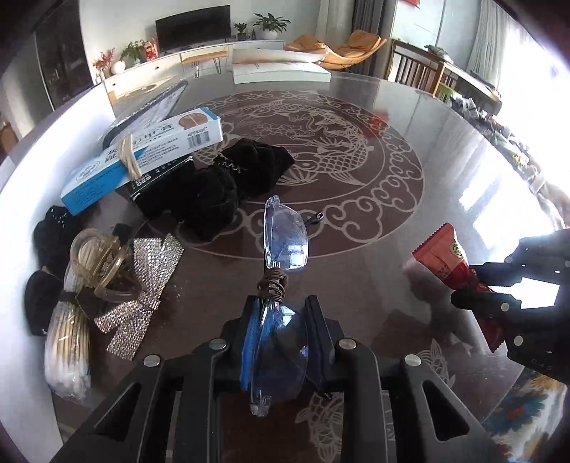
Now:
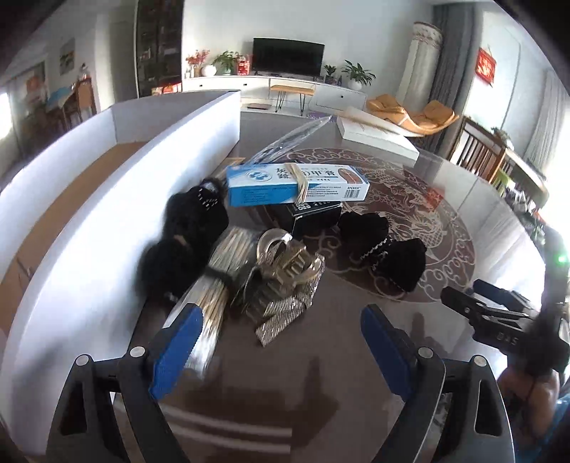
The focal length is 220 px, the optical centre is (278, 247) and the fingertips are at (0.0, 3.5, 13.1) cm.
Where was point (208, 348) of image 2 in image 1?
[76, 375]
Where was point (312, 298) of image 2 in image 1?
[159, 294]
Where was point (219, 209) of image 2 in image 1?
[71, 221]
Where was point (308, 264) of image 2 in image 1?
[115, 259]
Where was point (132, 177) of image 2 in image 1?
out of view
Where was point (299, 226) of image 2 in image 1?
[147, 204]
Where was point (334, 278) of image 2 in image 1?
[202, 253]
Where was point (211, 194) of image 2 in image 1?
[61, 209]
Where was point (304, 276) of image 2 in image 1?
[110, 277]
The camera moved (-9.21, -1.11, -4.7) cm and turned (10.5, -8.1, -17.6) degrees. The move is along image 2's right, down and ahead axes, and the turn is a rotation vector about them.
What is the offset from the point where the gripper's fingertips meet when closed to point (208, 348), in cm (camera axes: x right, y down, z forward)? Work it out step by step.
Match in image 1: (76, 375)
Lens distortion: too large to triangulate
Depth ~ 13.0 cm
Right of the camera ~ -4.7 cm
Down from the camera ~ 6.7 cm
From the fingertips = (right, down, depth) - fingertips = (-4.7, 6.7, 13.0) - (0.0, 3.5, 13.1) = (-4.7, 3.2, -0.1) cm
If I closed now, would that point be between the fingertips? no
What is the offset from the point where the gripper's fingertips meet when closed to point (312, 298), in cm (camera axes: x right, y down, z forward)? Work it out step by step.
Match in image 1: (159, 294)
Lens distortion: too large to triangulate
Depth ~ 16.6 cm
Right of the camera ~ 2.6 cm
Down from the camera ~ 4.0 cm
From the fingertips = (right, down, depth) - fingertips = (2.6, 4.0, 16.6) - (0.0, 3.5, 13.1) = (2.6, 0.5, 3.5) cm
If I closed now, would that point be between the fingertips? no
